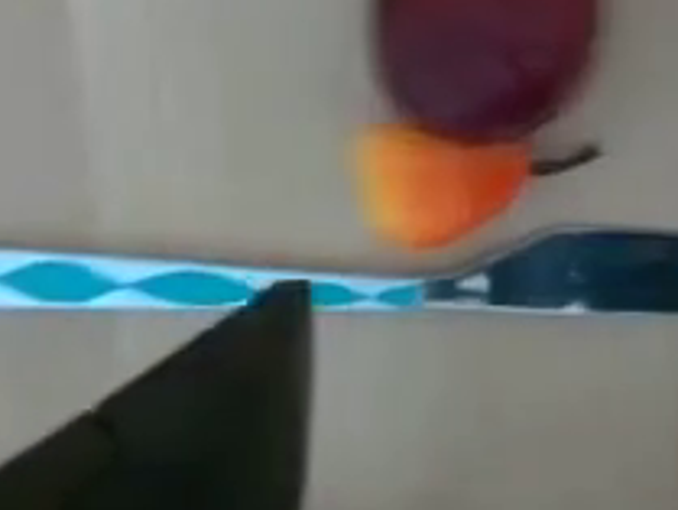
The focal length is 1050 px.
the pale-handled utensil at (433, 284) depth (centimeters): 23.4
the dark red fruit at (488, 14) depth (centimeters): 17.8
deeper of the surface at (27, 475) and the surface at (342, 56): surface at (342, 56)
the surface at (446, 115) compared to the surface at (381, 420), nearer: surface at (446, 115)
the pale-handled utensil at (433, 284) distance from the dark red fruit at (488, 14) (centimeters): 7.4
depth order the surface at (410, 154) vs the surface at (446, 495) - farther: surface at (446, 495)
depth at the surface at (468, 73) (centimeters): 18.2
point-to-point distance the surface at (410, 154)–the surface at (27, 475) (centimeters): 14.3
